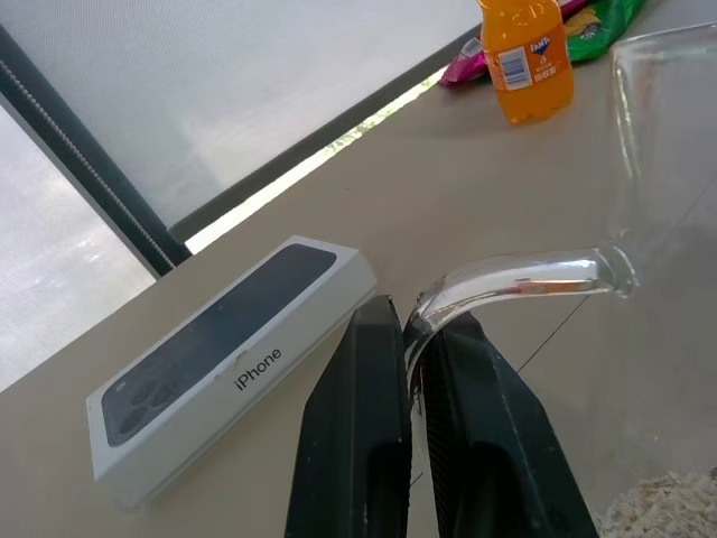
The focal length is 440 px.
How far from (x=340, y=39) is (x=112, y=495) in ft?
2.386

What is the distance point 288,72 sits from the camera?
0.705 m

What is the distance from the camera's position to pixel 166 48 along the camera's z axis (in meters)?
0.596

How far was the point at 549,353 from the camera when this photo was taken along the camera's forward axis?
0.192 meters

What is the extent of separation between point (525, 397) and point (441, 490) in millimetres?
20

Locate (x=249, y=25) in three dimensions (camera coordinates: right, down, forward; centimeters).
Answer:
(-16.3, -35.8, 64.2)

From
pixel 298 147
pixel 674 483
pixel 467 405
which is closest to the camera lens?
pixel 467 405

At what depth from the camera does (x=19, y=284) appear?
587 millimetres

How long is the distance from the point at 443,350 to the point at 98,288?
699mm

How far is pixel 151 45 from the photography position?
585 millimetres

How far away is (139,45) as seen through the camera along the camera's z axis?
1.893ft

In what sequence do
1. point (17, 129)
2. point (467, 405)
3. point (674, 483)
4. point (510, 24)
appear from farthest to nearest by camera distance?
point (17, 129) → point (510, 24) → point (674, 483) → point (467, 405)

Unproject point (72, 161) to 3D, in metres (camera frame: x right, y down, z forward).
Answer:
(-0.371, -0.138, 0.562)

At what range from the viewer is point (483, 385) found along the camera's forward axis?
6.7cm

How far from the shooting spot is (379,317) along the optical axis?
3.16 inches

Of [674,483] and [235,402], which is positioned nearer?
[674,483]

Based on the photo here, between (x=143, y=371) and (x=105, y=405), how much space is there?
0.027 m

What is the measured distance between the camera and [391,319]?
0.262 feet

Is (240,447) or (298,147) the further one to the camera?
(298,147)

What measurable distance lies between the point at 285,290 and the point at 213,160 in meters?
0.485

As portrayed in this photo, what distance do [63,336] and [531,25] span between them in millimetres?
700

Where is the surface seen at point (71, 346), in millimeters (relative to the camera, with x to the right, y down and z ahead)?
(-310, 83, 469)

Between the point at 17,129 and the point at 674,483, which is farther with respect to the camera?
the point at 17,129
